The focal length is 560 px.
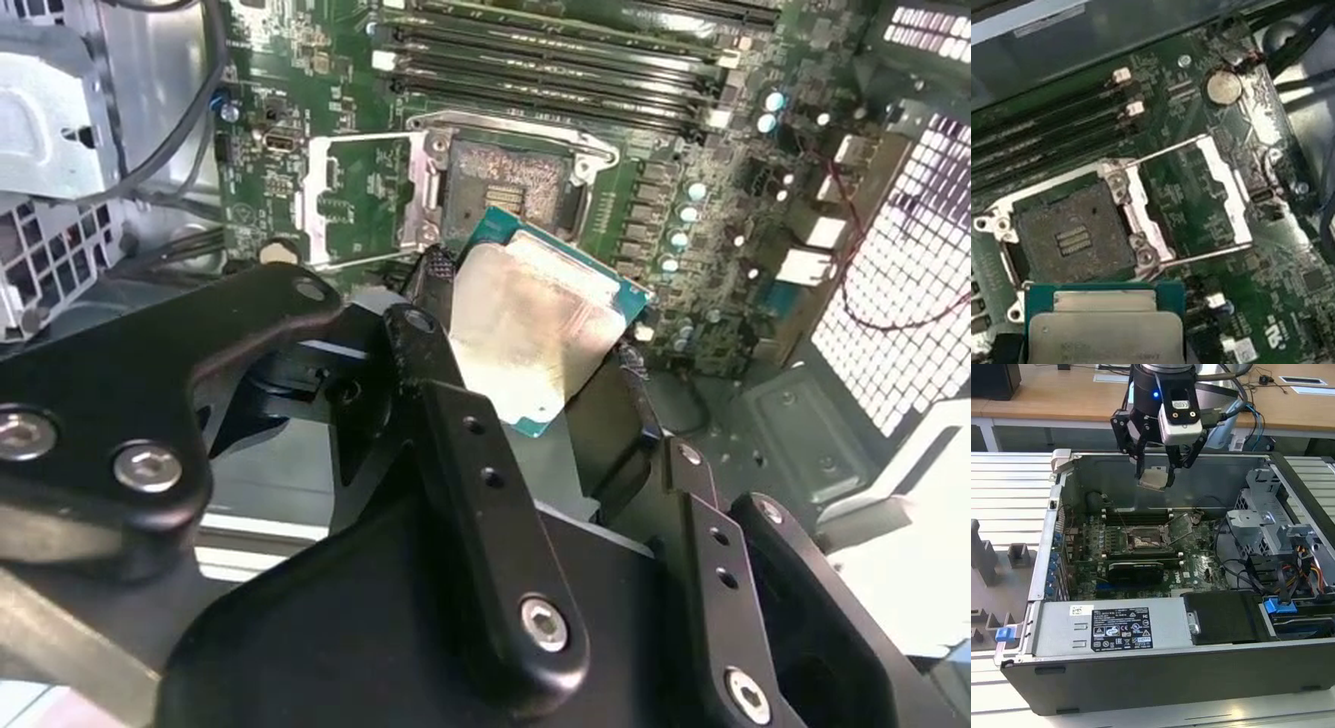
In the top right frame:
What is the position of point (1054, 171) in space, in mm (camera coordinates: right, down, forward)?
(-58, -6, 321)

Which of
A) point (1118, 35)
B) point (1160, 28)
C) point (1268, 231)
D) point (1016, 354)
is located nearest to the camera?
point (1016, 354)

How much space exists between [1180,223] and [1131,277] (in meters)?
0.042

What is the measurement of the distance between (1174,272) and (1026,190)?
0.320ft

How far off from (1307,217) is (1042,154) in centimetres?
15.8

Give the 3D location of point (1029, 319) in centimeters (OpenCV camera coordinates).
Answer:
(-3.4, 3.8, 15.3)

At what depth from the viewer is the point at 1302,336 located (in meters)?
0.340

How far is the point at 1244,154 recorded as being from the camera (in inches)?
13.24

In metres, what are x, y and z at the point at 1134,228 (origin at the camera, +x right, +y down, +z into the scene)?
(-0.012, 0.026, 0.319)

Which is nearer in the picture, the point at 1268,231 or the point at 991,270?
the point at 991,270

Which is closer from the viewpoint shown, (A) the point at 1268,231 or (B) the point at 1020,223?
(B) the point at 1020,223

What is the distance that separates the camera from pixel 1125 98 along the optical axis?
0.312 m

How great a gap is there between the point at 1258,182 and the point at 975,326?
0.183 meters

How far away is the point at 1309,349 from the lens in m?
0.340

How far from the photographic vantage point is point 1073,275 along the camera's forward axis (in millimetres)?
320

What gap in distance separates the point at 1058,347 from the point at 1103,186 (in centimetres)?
17.3

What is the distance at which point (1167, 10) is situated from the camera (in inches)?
10.86

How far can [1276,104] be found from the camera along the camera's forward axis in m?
0.339

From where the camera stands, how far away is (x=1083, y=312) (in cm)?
15.5

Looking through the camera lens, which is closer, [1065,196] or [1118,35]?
[1118,35]

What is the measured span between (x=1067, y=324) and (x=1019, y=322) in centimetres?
17.6

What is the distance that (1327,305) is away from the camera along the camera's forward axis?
1.122 ft

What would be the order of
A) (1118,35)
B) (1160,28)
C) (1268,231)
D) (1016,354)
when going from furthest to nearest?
(1268,231)
(1160,28)
(1118,35)
(1016,354)
